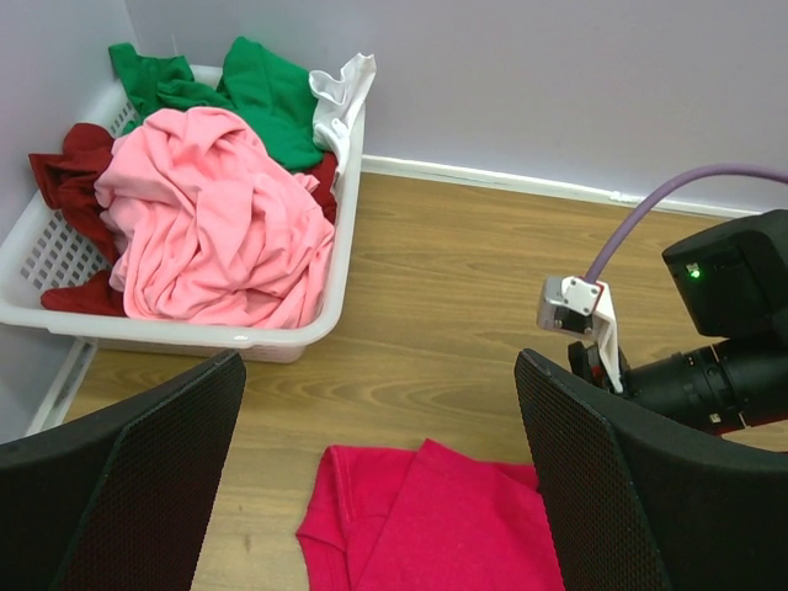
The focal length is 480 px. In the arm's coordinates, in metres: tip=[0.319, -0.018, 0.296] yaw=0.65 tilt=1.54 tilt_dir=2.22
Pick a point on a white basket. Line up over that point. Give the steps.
White basket: pixel (186, 334)
Going straight down, the gripper lands at: (345, 549)
Error right in the picture ≈ -0.124 m
Error up in the picture ≈ 0.117 m
Picture right, in the arm's axes = (cos(yaw), sin(yaw)) = (cos(0.65), sin(0.65)) = (0.796, 0.605)
Picture up, in the arm's axes = (-sin(yaw), cos(yaw)) = (-0.605, 0.796)
Move = error right × picture right + error up × picture up = -0.124 × (0.796, 0.605) + 0.117 × (-0.605, 0.796) = (-0.169, 0.018) m
Goal = tip + move = (0.319, -0.018) + (-0.169, 0.018) = (0.150, 0.000) m
Length of the move = √((-0.169)² + 0.018²) = 0.170 m
Lined up already (within 0.02 m)? 0.170 ≥ 0.02, so no
